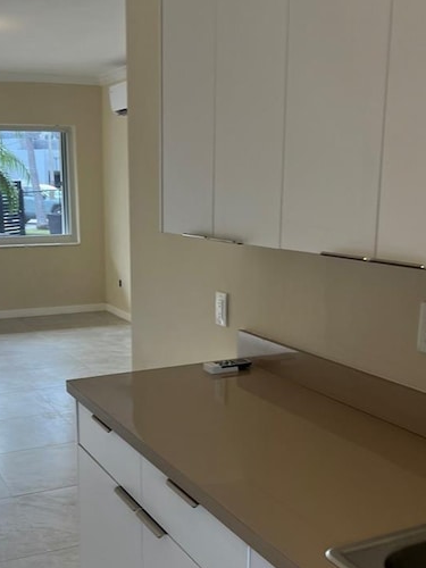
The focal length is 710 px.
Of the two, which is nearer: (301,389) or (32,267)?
(301,389)

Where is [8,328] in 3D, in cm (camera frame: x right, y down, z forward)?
(-206, 45, 704)

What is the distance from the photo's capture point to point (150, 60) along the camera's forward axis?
2708 millimetres

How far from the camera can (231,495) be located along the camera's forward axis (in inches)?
51.7

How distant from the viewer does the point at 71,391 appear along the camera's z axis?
6.57 ft

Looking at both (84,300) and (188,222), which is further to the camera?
(84,300)

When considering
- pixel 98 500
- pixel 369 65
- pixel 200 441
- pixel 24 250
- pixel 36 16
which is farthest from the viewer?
pixel 24 250

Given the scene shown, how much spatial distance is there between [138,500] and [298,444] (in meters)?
0.41

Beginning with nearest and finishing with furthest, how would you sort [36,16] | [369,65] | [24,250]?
1. [369,65]
2. [36,16]
3. [24,250]

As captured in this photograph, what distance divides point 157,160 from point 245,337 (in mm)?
829

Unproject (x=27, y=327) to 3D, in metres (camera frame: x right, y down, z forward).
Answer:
(-1.88, 0.44, 7.11)

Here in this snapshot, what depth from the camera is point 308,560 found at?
3.57ft

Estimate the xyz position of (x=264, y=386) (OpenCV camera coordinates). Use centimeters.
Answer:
(15, 29, 203)

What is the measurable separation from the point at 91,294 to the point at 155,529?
6.58 m

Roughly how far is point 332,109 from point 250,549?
2.78 feet

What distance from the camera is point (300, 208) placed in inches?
61.5

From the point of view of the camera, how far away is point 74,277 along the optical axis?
7.88 metres

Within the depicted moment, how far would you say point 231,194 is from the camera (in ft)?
5.98

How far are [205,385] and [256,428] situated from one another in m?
0.36

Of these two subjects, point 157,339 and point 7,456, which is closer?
point 157,339

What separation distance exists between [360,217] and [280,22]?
19.7 inches

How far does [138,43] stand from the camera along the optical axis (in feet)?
9.17

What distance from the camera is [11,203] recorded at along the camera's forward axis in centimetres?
758
